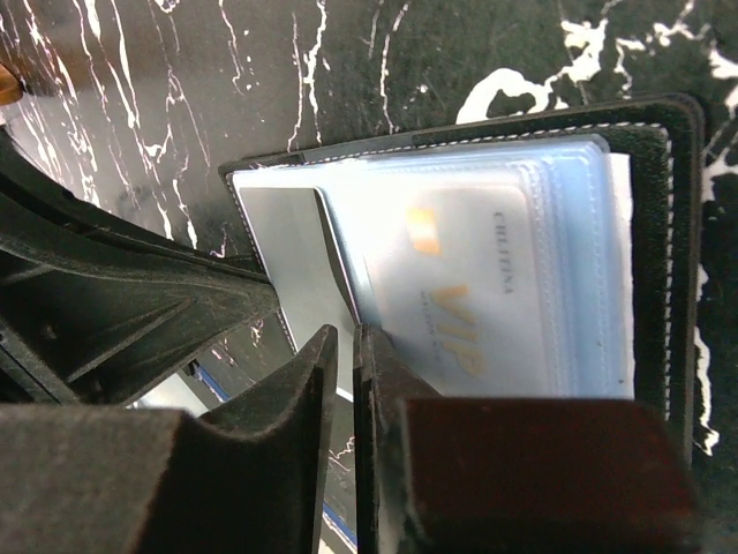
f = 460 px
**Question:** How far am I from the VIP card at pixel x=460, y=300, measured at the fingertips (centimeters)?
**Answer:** 5.2 centimeters

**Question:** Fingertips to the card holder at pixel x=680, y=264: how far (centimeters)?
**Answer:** 9.6 centimeters

